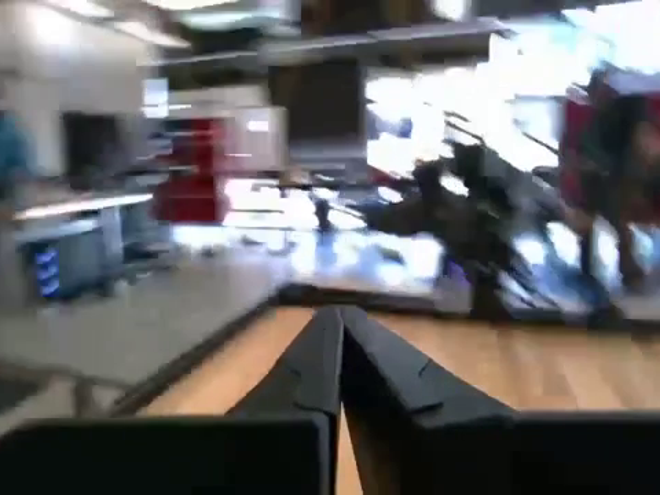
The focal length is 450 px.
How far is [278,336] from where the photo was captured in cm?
64.5

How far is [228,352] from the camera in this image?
60.2cm

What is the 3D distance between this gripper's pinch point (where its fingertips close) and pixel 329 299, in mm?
681

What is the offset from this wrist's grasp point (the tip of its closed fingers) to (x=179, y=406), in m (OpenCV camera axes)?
(-0.170, 0.155, 0.369)

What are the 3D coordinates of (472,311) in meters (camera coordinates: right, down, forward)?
(0.209, 0.095, 0.670)

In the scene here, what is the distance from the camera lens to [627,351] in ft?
1.71

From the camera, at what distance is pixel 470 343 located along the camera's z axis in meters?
0.57

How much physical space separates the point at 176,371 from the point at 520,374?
410mm

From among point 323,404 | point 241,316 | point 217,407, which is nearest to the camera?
point 323,404

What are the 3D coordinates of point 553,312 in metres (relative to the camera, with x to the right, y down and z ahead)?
(0.311, 0.091, 0.635)

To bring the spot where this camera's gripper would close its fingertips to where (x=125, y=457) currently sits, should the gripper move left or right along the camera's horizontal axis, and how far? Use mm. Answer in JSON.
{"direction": "left", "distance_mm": 20}

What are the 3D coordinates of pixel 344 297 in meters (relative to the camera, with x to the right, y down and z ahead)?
(0.024, 0.088, 0.788)

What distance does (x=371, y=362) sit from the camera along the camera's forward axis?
0.251 ft

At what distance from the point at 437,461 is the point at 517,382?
479mm

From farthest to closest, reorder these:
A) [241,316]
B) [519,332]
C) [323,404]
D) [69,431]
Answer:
1. [241,316]
2. [519,332]
3. [323,404]
4. [69,431]

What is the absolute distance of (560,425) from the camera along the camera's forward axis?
37 mm

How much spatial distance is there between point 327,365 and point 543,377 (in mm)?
482

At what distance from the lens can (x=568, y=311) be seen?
0.63 metres

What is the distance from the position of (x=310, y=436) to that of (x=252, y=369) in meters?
0.54

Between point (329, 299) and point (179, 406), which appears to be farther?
point (329, 299)

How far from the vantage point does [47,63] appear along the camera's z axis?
67.72 inches

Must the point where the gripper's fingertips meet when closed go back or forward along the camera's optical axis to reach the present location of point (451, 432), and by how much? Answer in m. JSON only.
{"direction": "back", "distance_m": 0.059}

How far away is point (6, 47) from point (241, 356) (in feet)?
5.99

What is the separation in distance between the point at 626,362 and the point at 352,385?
0.53 metres

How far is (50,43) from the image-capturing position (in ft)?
5.64

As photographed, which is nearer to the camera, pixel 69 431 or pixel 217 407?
pixel 69 431
